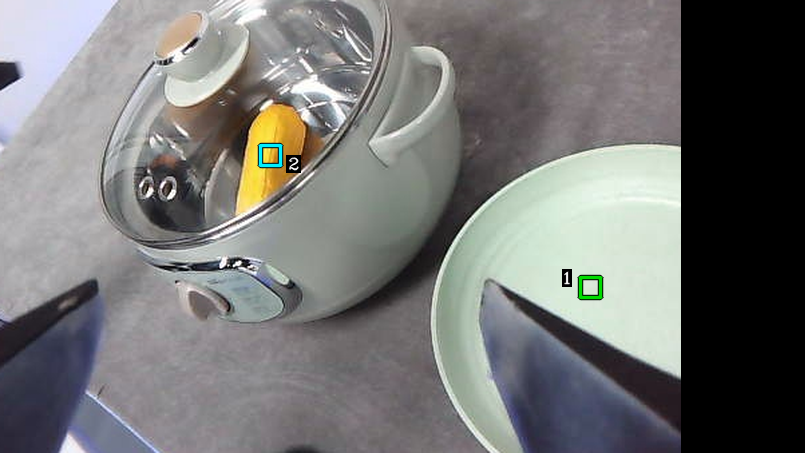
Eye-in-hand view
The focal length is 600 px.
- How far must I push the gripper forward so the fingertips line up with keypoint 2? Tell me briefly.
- Around 30.1 centimeters forward.
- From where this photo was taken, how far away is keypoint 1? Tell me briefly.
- Estimated at 34.5 centimeters.
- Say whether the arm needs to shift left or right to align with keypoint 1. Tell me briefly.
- From what I can see, right.
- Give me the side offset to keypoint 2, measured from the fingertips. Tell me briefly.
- 1.5 centimeters to the left, approximately.
